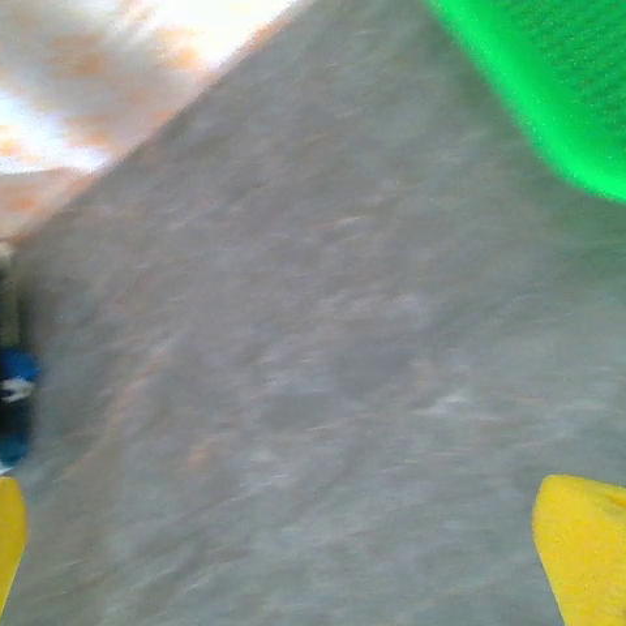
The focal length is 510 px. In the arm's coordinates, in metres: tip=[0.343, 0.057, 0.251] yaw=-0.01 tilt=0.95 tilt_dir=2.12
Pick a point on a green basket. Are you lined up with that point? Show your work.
Green basket: pixel (591, 72)
Where the gripper would land if it went straight down: (536, 478)
Offset right in the image ≈ 0.064 m
Offset up in the image ≈ 0.227 m
Image right, in the arm's axes = (cos(yaw), sin(yaw)) = (cos(-0.01), sin(-0.01)) = (1.000, -0.010)
Image up, in the arm's axes = (-sin(yaw), cos(yaw)) = (0.010, 1.000)
Move = offset right × image right + offset up × image up = 0.064 × (1.000, -0.010) + 0.227 × (0.010, 1.000) = (0.066, 0.226) m
New position = tip + move = (0.343, 0.057) + (0.066, 0.226) = (0.409, 0.283) m
Length of the move = √(0.066² + 0.226²) = 0.235 m
Lined up (within 0.02 m)? 0.235 ≥ 0.02, so no
